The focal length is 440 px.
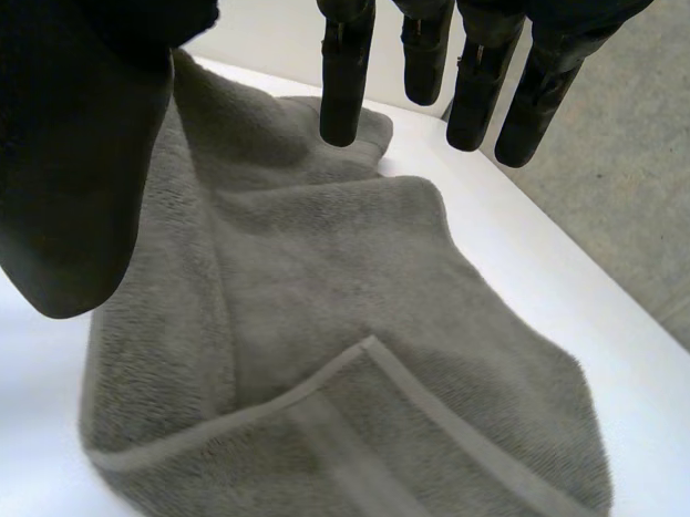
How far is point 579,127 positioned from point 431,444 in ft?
2.094

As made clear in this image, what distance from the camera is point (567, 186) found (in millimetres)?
725

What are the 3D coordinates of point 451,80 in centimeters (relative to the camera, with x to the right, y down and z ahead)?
(21.6, -36.2, 88.4)

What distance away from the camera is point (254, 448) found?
0.762 feet

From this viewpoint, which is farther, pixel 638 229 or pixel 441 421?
pixel 638 229

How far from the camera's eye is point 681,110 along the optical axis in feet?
1.948

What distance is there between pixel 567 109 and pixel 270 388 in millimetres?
698

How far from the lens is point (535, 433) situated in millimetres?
300

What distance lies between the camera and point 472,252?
56.2cm

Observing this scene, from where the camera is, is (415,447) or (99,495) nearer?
(99,495)

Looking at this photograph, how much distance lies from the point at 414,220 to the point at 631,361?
0.306 m

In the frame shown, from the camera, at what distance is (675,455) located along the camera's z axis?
40.7 centimetres

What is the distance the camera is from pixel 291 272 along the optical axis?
1.149 ft

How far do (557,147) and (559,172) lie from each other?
0.043 meters

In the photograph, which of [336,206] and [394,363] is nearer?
[394,363]

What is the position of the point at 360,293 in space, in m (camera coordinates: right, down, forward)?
(0.013, 0.029, 0.359)

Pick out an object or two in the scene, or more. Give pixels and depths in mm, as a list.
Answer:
- flat hem [319,438]: 252 mm

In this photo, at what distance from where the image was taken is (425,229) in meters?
0.462
